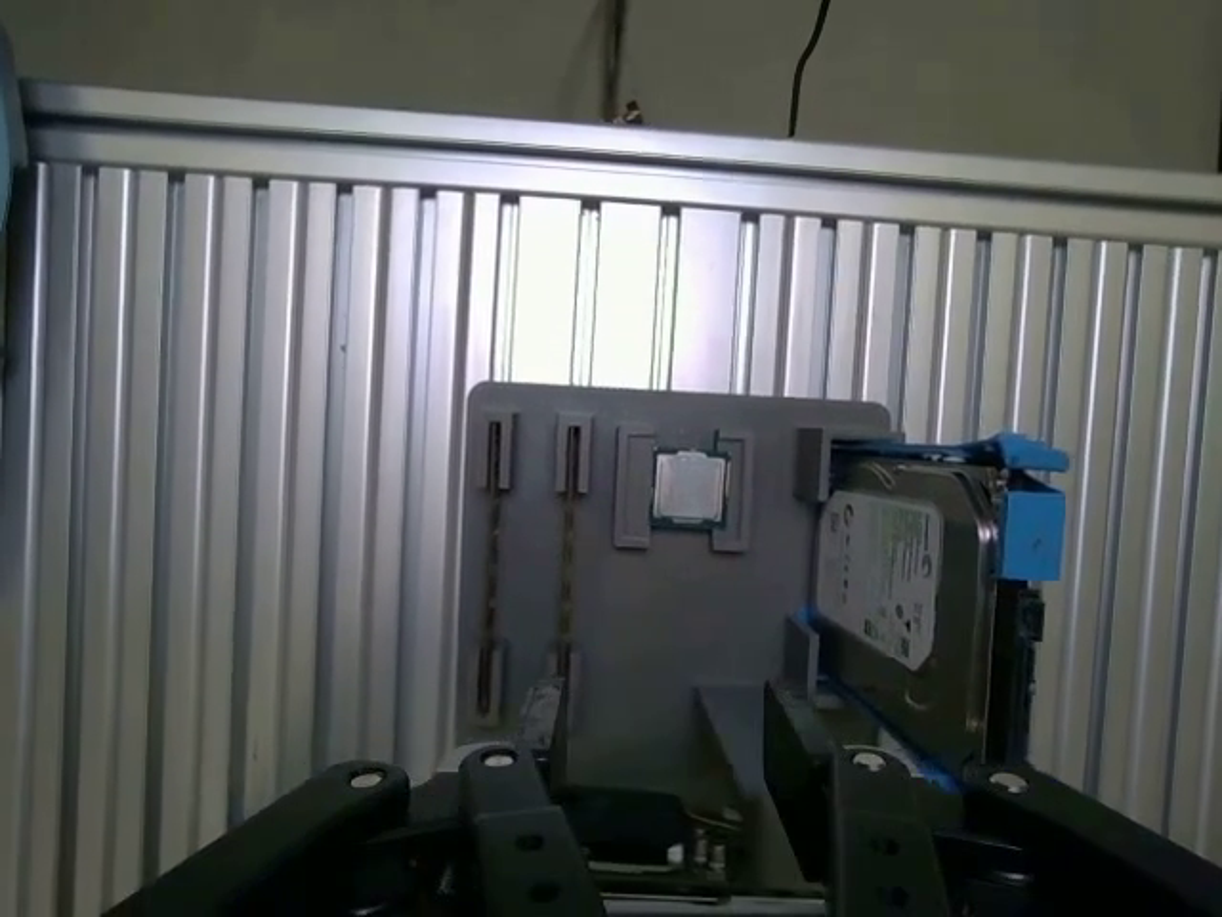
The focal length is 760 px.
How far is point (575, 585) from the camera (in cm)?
36.3
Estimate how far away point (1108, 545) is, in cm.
38.2
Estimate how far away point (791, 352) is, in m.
0.371
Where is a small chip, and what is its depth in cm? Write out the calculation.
Pixel: (690, 476)
Opposite edges: (687, 527), (692, 450)
Apparent span = √((692 − 687)² + (527 − 450)²) = 77 px
True span ≈ 3.6 cm
Distance = focal length × true span / apparent span = 760 × 3.6 / 77 = 35.5 cm
